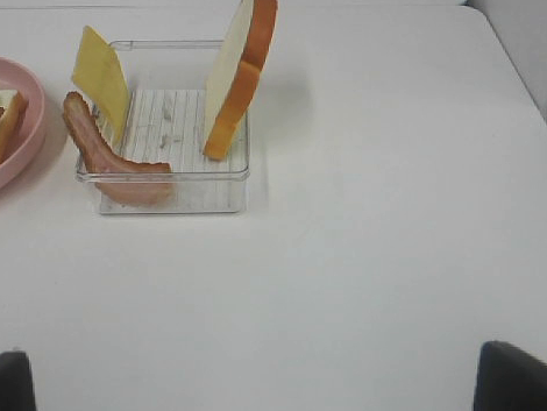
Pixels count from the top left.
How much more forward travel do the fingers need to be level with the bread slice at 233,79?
Looks like 362 mm.
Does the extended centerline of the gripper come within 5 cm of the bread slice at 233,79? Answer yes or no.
Yes
